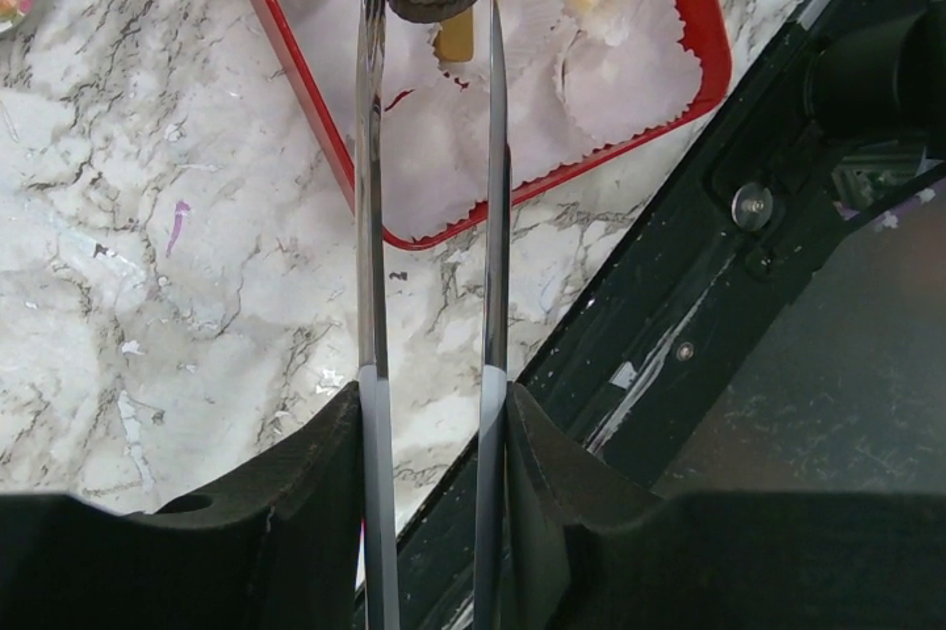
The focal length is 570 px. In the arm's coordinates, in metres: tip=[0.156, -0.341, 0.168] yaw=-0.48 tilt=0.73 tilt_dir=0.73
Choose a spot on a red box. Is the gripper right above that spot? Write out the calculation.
Red box: pixel (703, 33)
Spot straight below the gripper: (356, 301)
Error right in the picture ≈ 0.161 m
Error up in the picture ≈ 0.128 m
Picture right, in the arm's axes = (cos(yaw), sin(yaw)) = (cos(-0.48), sin(-0.48)) = (0.887, -0.462)
Picture up, in the arm's axes = (-sin(yaw), cos(yaw)) = (0.462, 0.887)
Move = error right × picture right + error up × picture up = 0.161 × (0.887, -0.462) + 0.128 × (0.462, 0.887) = (0.202, 0.039) m
Goal = tip + move = (0.156, -0.341) + (0.202, 0.039) = (0.358, -0.302) m
Distance to move = √(0.202² + 0.039²) = 0.206 m
Lined up (within 0.02 m)? 0.206 ≥ 0.02, so no
